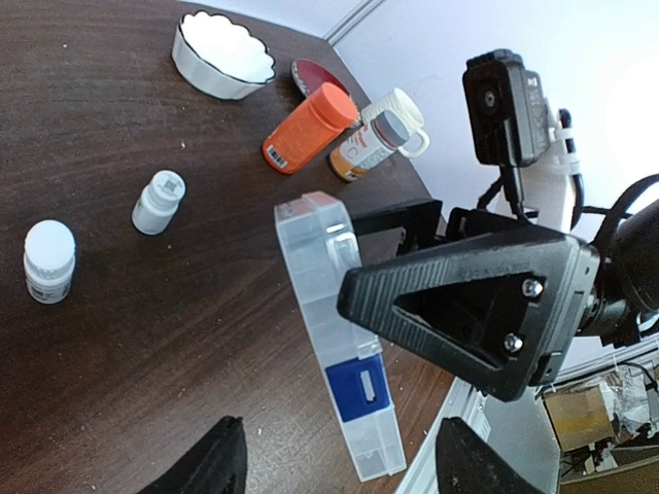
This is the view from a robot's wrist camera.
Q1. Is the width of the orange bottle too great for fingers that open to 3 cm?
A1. yes

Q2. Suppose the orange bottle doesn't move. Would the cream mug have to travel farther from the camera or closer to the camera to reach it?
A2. closer

